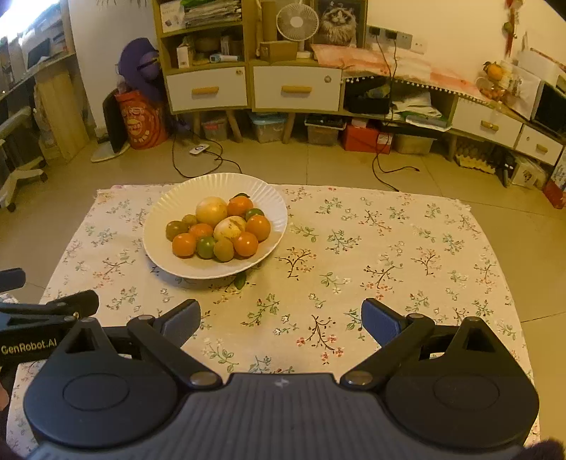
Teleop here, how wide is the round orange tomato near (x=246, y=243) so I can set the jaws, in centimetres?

Roughly 3.0 cm.

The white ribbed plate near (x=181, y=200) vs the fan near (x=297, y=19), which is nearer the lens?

The white ribbed plate is closest.

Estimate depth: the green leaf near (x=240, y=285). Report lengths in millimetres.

It's 336 mm away.

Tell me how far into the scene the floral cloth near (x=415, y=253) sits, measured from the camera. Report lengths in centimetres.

Depth: 36.0 cm.

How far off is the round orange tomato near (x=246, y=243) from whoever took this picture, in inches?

About 12.4 in from the camera.

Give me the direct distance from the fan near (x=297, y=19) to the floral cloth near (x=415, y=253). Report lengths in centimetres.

I get 104.8 cm.

